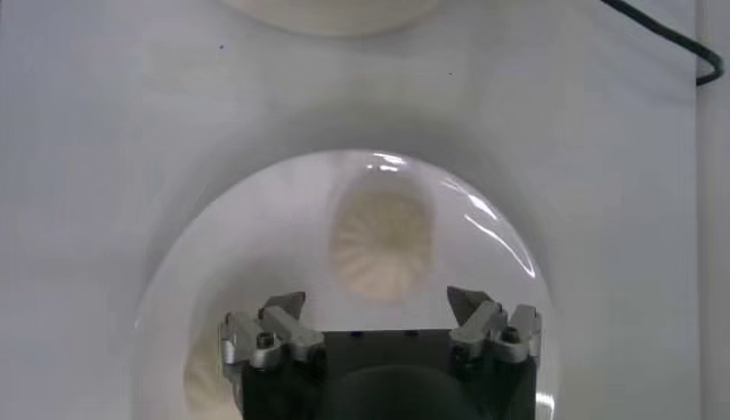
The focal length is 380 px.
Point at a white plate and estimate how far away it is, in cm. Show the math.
Location: (246, 253)
Edge pixels: (149, 285), (545, 284)
Size in the image = sqrt((545 - 149)^2 + (285 - 284)^2) = 396 px
Physical size ≈ 29.9 cm
Distance = focal length * physical size / size in the image = 380 * 29.9 / 396 = 28.7 cm
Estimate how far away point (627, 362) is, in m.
0.333
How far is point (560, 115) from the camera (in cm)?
33.9
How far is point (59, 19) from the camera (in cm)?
28.5
